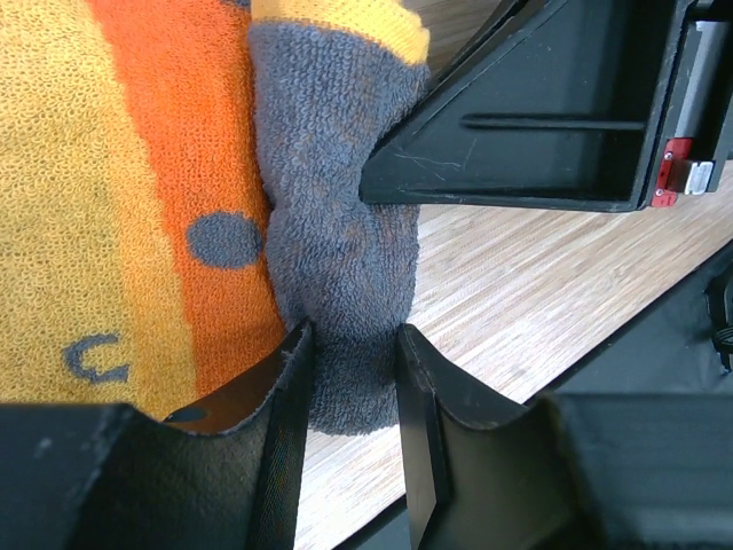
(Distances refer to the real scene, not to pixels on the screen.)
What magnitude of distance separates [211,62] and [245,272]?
0.064m

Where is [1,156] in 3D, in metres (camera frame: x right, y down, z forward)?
(-0.093, -0.031, 0.114)

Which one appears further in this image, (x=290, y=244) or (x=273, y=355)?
(x=290, y=244)

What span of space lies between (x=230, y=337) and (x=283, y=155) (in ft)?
0.200

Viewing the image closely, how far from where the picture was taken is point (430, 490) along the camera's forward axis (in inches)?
3.03

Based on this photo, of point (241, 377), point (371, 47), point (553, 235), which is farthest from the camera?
point (553, 235)

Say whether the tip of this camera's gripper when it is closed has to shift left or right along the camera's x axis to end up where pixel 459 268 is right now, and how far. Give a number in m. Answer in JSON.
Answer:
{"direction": "right", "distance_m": 0.042}

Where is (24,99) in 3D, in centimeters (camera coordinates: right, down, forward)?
(-8.8, -4.6, 11.4)

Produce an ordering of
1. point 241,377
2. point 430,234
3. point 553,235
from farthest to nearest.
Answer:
point 553,235, point 430,234, point 241,377

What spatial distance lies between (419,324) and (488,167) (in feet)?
0.242

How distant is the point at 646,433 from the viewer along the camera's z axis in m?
0.033

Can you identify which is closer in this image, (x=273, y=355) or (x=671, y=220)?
(x=273, y=355)

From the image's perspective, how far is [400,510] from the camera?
193mm

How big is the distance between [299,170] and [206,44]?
0.155 ft

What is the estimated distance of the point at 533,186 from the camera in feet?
0.441

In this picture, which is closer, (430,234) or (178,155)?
(178,155)

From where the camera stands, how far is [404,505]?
0.194 meters

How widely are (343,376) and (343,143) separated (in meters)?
0.069

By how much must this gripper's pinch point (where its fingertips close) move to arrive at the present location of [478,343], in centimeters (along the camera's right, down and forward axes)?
(5.2, 1.1, 5.0)

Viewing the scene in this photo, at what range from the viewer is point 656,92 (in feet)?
0.379

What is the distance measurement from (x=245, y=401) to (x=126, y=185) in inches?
3.21

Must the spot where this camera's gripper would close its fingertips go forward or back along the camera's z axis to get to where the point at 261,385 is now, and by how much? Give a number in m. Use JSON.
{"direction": "back", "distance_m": 0.059}

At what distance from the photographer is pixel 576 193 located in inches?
5.28

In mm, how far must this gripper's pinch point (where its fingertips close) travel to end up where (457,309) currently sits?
59

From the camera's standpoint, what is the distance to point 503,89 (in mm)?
123

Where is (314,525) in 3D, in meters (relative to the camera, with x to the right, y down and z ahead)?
(-0.021, 0.096, 0.174)

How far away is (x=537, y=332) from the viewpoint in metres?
0.216
